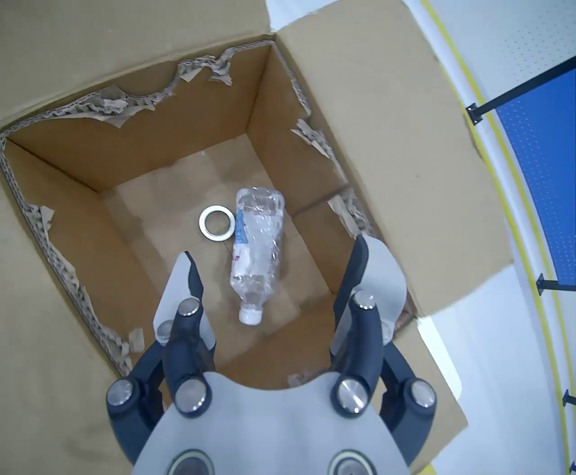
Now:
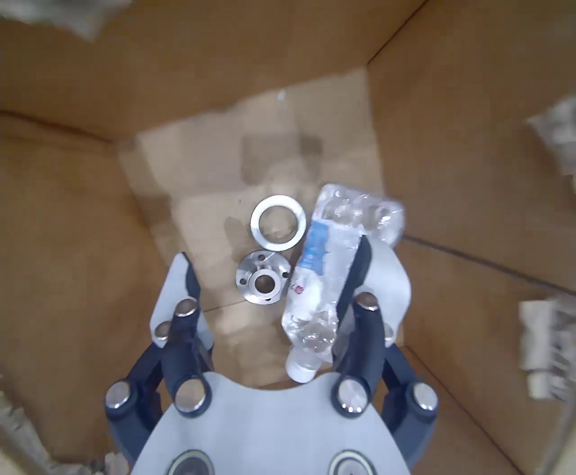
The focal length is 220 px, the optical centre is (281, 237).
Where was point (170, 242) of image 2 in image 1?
[145, 250]
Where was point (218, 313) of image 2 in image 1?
hidden
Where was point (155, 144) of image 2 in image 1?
[129, 190]
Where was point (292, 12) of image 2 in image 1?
[198, 115]
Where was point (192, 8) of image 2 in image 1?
[157, 118]
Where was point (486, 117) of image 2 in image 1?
[287, 139]
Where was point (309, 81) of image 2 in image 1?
[218, 143]
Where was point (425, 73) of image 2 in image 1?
[266, 128]
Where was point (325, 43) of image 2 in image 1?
[218, 124]
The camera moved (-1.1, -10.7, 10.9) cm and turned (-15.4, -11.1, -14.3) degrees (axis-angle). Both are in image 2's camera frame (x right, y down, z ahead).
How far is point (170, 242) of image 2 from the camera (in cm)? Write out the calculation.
Match in image 1: (145, 250)
Lens distortion: small
Corrected for the turn = (145, 250) rotated by (15.4, 11.1, 14.3) degrees = (202, 165)
Parallax in y = 165 - 242 = -77 px
Pixels from centre = 165 - 237 = -72 px
Depth = (focal length * move down - pixels from centre * move ahead) / parallax = (220 * (-10.7) - (-72) * 10.9) / (-77) = (-2354 - (-784.8)) / (-77) = -1569.2 / (-77) = 20.4 cm
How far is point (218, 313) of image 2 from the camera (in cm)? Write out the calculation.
Match in image 1: hidden, so can't triangulate
Depth ~ 22.8 cm
